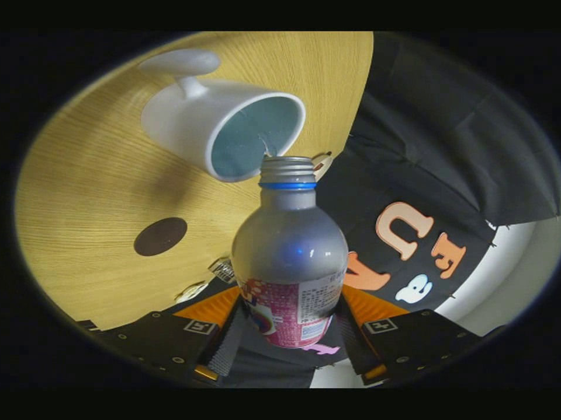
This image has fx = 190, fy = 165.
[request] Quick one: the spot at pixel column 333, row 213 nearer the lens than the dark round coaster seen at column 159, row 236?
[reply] No.
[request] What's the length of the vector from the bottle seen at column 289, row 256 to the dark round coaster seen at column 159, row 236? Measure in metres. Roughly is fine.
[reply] Approximately 0.25 metres.
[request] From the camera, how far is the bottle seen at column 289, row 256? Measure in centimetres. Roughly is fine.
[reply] Approximately 9 centimetres.
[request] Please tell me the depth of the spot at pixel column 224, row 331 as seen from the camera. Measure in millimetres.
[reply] Approximately 76 millimetres.
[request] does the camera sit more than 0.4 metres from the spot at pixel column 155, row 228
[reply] No.
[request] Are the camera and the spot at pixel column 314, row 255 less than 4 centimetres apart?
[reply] No.
